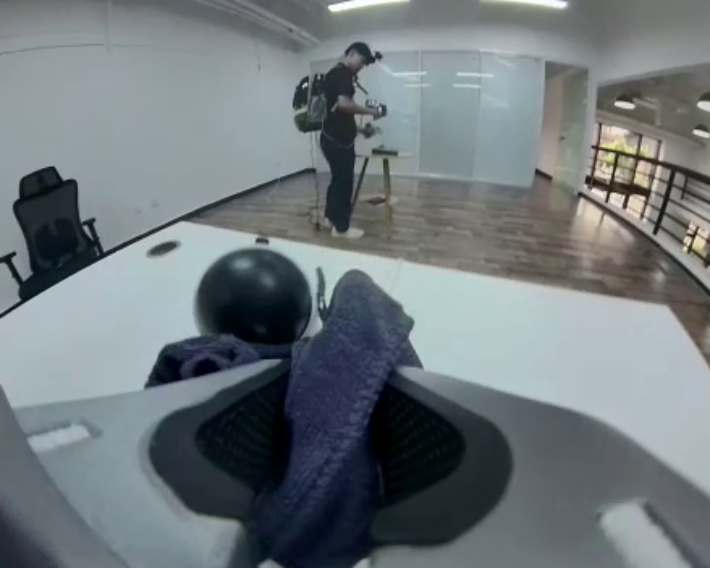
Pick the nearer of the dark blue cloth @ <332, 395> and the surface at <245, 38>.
the dark blue cloth @ <332, 395>
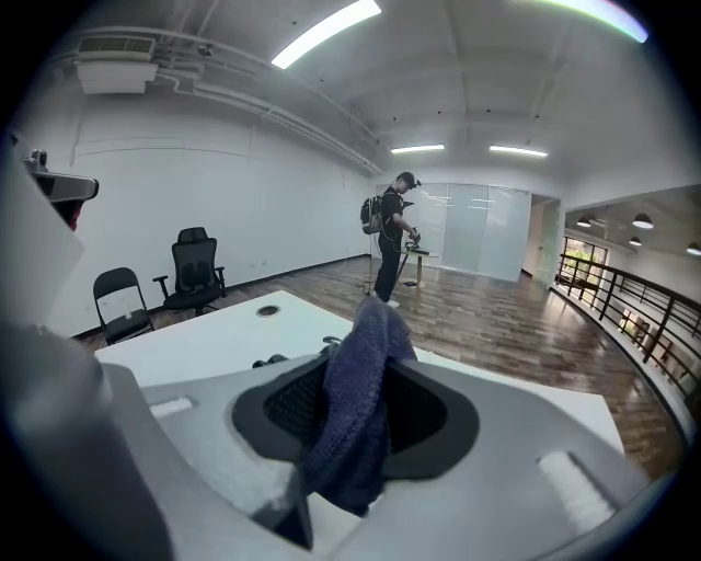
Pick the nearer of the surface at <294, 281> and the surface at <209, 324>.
the surface at <209, 324>
